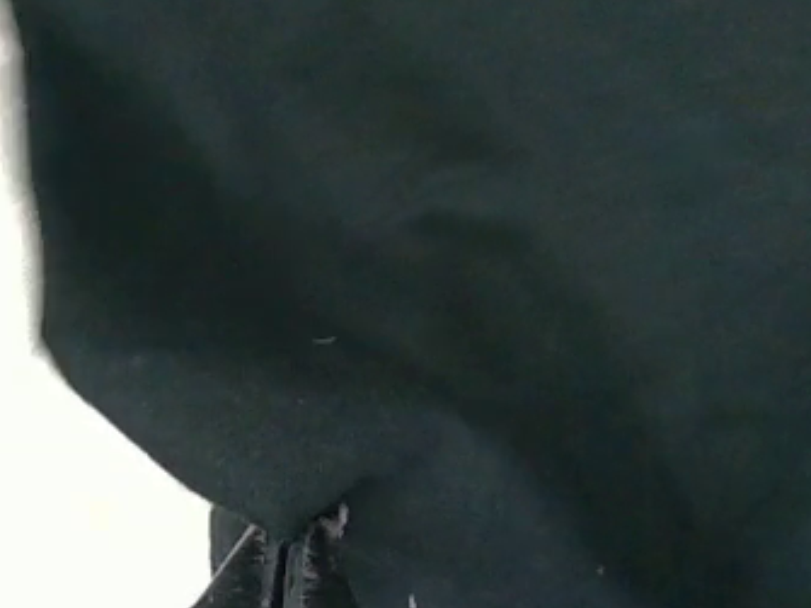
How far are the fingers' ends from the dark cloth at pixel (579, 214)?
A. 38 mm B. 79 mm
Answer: B. 79 mm
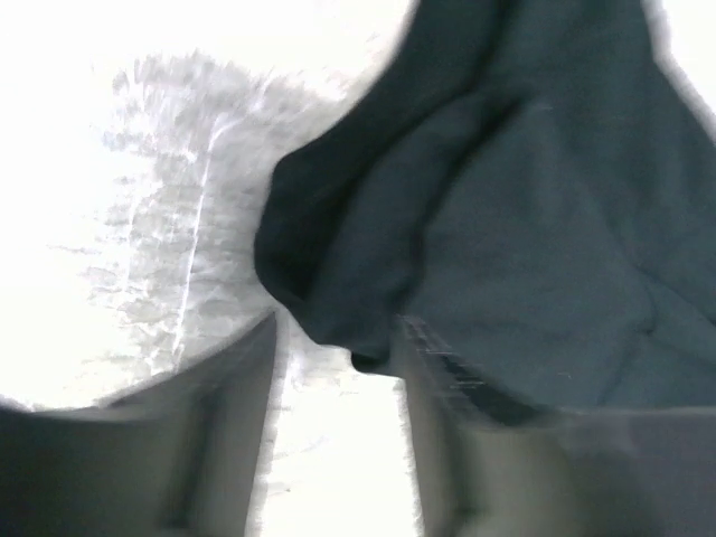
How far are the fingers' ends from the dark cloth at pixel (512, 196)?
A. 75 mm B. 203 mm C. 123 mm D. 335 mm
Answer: C. 123 mm
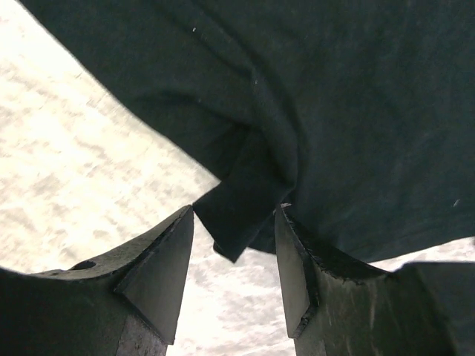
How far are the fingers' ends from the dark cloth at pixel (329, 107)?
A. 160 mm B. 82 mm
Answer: B. 82 mm
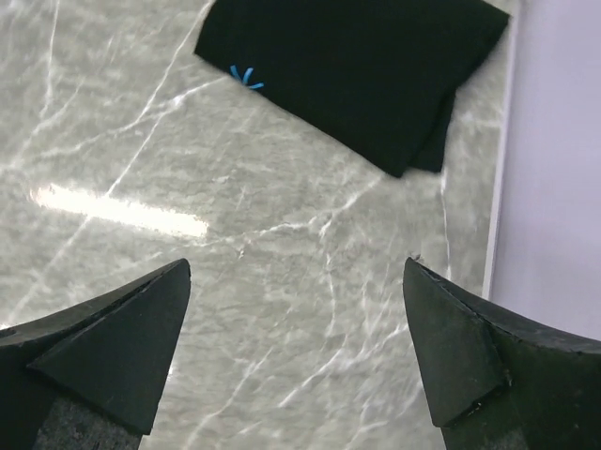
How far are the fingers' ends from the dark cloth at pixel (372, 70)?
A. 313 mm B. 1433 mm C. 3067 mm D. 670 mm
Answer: A. 313 mm
